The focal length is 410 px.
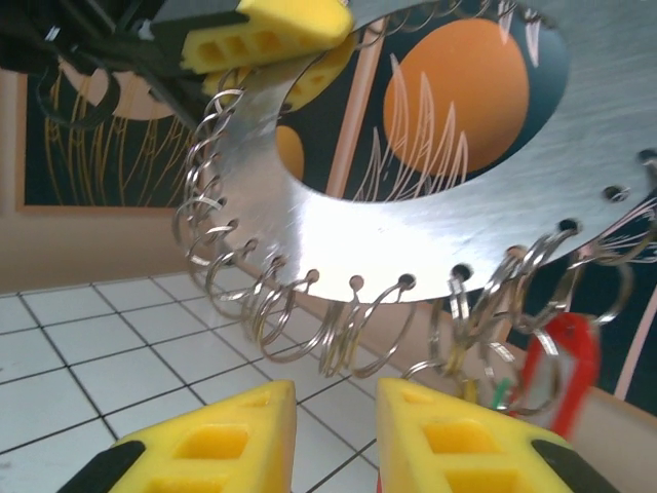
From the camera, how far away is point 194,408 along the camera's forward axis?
0.467m

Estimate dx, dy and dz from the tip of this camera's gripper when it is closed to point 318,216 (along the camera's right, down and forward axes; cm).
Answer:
(-0.5, -4.3, 1.2)

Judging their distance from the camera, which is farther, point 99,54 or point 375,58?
point 375,58

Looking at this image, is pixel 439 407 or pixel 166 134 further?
pixel 166 134

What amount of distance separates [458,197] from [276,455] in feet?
0.212

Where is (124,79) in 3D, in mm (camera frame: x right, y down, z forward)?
(-347, -292, 686)

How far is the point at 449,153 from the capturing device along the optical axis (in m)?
0.620

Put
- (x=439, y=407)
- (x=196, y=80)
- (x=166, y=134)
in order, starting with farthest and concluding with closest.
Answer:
(x=166, y=134), (x=196, y=80), (x=439, y=407)

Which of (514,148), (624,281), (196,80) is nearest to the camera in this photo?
(196,80)

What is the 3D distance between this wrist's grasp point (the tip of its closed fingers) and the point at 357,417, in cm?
46.5

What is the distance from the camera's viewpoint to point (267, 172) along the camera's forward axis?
0.400 feet

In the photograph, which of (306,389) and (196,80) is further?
(306,389)

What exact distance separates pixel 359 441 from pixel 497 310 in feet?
1.475

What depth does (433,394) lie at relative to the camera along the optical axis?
79mm

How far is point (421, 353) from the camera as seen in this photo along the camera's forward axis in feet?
2.178

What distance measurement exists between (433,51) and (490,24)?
8.7 cm

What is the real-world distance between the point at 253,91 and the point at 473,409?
0.420 feet

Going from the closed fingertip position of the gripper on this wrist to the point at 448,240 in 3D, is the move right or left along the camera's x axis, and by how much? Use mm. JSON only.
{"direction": "right", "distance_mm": 24}

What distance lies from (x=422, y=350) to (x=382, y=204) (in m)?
0.606

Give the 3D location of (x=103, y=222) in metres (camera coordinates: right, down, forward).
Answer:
(-0.410, -0.052, 0.734)

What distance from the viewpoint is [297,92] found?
0.504 ft

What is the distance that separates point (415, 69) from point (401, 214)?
2.075 ft

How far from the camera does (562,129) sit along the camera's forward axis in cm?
9.1

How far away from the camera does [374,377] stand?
619 mm

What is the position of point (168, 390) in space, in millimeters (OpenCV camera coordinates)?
(-192, 168, 485)

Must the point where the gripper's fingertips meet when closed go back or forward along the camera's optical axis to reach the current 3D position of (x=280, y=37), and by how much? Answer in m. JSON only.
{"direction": "forward", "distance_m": 0.052}

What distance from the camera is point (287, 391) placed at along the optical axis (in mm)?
82
